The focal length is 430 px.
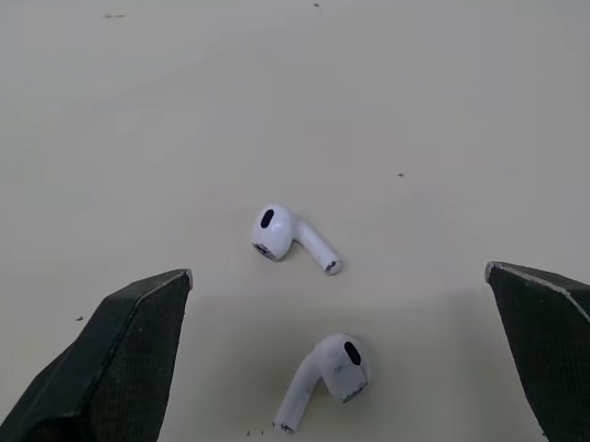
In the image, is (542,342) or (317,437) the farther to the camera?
(317,437)

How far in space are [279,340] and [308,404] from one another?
2.1 cm

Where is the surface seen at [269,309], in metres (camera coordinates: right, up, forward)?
(-0.008, -0.028, 0.134)

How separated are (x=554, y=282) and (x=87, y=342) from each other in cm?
8.3

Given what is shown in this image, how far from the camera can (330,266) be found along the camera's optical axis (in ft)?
0.45

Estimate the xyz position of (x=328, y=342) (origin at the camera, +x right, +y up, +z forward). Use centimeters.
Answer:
(1.0, -3.5, 12.2)

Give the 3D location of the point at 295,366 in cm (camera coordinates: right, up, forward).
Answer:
(0.0, -4.3, 12.4)

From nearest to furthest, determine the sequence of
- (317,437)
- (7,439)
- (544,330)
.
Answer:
(7,439), (544,330), (317,437)

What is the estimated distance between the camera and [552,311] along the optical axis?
2.96 inches

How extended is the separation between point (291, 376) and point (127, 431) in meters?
0.06

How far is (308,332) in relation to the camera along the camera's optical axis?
0.424 ft

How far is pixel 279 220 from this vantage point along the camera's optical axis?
5.43 inches

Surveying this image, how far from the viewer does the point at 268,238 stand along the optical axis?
137mm

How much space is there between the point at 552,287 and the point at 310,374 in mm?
69

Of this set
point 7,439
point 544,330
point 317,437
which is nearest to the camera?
point 7,439

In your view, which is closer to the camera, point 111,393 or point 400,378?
point 111,393

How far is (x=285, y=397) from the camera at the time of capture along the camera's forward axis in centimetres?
11.8

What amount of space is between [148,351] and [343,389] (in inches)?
2.33

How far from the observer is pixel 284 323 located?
0.431ft

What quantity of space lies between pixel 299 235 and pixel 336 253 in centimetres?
1.4

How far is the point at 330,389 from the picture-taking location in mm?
114

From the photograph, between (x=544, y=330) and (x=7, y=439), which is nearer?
(x=7, y=439)

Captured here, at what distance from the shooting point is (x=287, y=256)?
145mm
